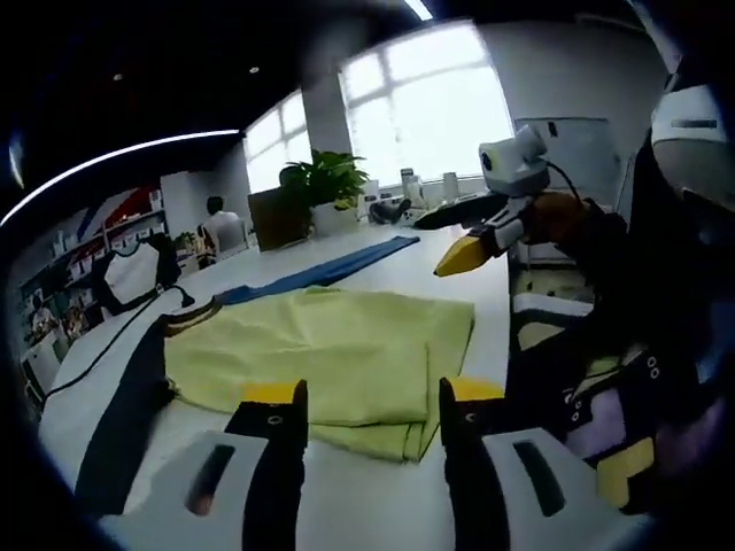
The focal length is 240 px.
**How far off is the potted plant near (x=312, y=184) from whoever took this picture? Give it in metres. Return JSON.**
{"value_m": 0.892}

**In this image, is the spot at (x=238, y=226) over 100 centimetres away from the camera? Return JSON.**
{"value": true}

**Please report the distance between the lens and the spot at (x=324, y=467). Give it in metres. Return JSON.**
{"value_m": 0.100}

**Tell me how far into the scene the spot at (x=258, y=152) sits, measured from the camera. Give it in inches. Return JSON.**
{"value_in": 135.9}

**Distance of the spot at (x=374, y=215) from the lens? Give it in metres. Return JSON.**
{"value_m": 0.952}

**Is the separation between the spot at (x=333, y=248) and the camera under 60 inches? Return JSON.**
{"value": true}

